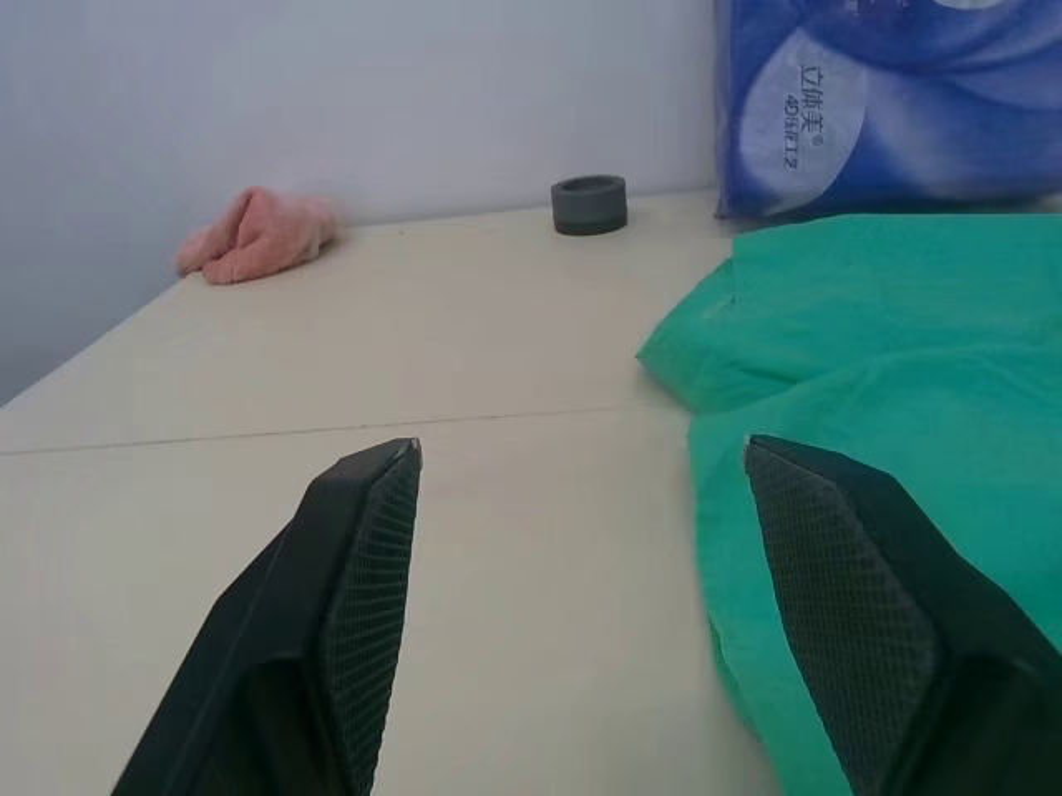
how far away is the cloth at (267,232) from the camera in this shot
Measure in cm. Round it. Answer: 53 centimeters.
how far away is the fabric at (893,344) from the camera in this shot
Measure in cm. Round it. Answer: 28 centimeters.
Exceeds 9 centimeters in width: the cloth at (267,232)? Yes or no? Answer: No.
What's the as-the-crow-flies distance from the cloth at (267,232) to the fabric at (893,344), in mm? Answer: 460 millimeters.
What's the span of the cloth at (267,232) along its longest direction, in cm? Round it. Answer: 14 centimeters.
